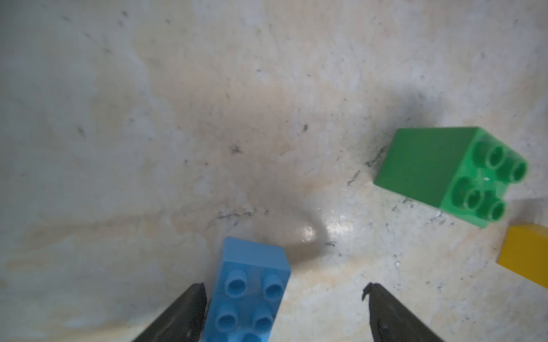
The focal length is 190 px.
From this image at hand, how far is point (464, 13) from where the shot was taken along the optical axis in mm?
99

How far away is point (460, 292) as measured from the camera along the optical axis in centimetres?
15.2

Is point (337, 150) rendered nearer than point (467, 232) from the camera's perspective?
Yes

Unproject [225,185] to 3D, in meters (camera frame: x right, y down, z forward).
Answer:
(-0.026, 0.002, 0.090)

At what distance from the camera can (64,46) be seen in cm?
6.6

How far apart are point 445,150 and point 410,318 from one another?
6.5 centimetres

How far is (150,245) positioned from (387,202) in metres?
0.128

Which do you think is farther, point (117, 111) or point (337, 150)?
point (337, 150)

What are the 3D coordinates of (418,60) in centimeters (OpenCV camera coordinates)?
(7.1, -5.9, 9.9)

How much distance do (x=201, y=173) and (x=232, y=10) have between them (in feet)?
0.208

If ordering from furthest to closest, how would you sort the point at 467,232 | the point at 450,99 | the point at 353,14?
the point at 467,232 → the point at 450,99 → the point at 353,14

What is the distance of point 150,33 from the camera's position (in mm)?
71

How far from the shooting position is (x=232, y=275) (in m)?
0.078

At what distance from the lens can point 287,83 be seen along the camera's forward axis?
8.7 centimetres

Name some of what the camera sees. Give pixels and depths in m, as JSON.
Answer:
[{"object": "light-blue brick", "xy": [249, 296], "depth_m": 0.084}]

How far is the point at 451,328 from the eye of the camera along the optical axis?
16.0cm

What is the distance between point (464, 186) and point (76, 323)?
6.96 inches

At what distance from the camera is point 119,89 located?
0.073 meters
